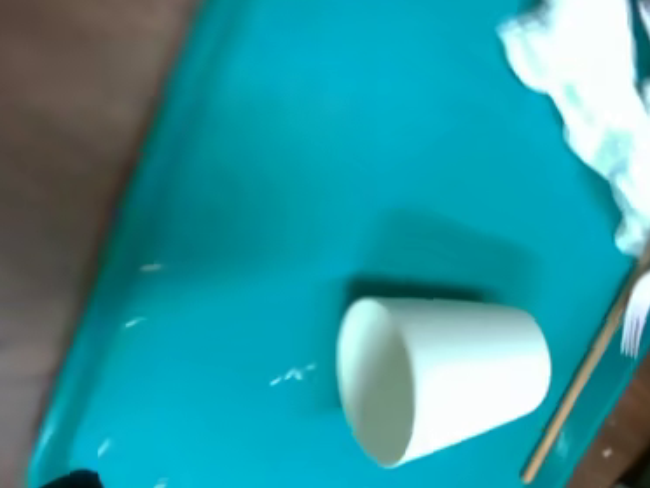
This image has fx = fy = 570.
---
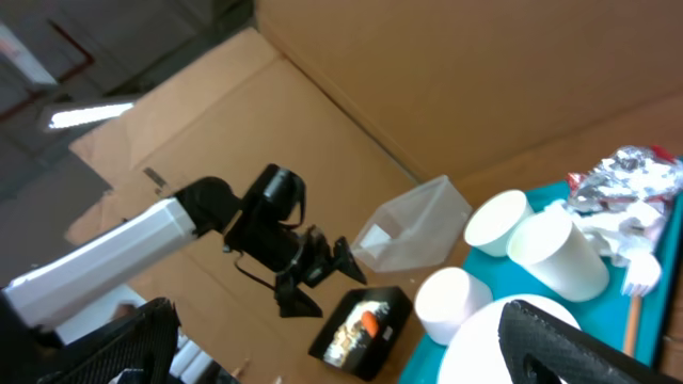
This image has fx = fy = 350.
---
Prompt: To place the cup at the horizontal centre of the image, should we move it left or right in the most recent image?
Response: Left

